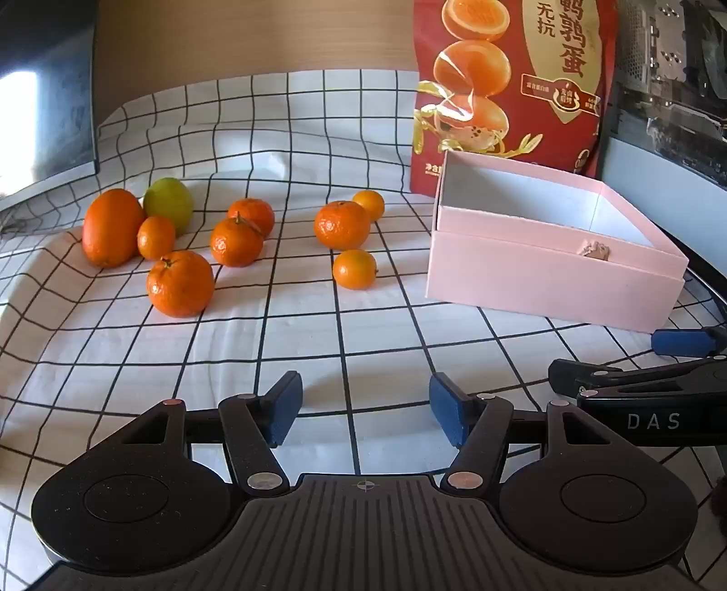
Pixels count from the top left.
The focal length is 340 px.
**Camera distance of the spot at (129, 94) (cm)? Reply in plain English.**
In this image, the depth of the spot at (129, 94) is roughly 32.3 cm.

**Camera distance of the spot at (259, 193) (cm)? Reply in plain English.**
The distance from the camera to the spot at (259, 193) comes out to 35.4 cm.

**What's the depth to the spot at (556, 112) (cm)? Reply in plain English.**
The spot at (556, 112) has a depth from the camera of 30.2 cm.

